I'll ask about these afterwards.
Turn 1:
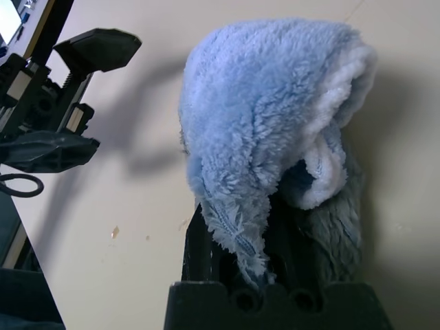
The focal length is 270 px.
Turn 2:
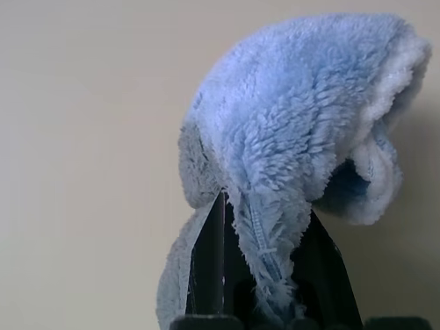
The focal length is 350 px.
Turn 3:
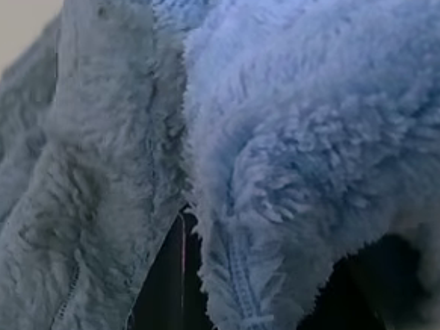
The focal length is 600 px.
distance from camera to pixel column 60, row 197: 11.0 cm.
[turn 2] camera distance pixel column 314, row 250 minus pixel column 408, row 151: -10.5 cm.
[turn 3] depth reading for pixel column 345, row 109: 8.0 cm.
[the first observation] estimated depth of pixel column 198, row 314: 5.8 cm.
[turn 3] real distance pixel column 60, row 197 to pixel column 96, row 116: 1.7 cm.
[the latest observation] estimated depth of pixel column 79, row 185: 11.0 cm.
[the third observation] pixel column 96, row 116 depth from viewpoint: 10.9 cm.
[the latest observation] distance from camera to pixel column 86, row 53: 10.9 cm.
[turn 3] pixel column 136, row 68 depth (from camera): 10.6 cm.
